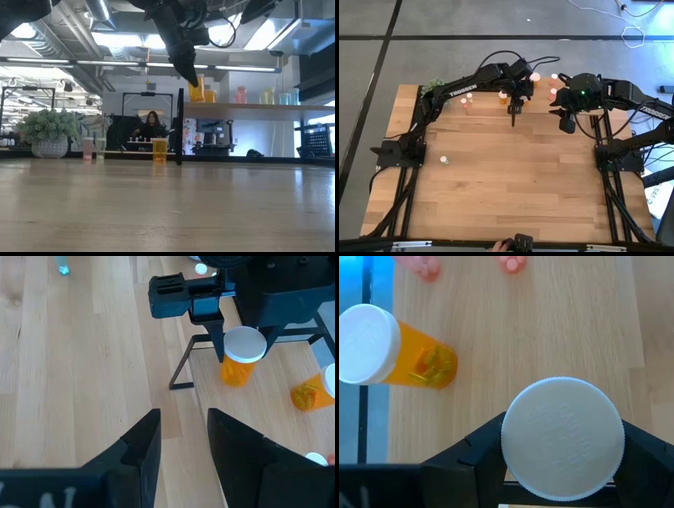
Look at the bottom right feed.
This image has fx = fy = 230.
- Please report the distance between the fingertips and the white cap at (562, 439). (in centimeters)
- Roughly 2.5 centimetres.
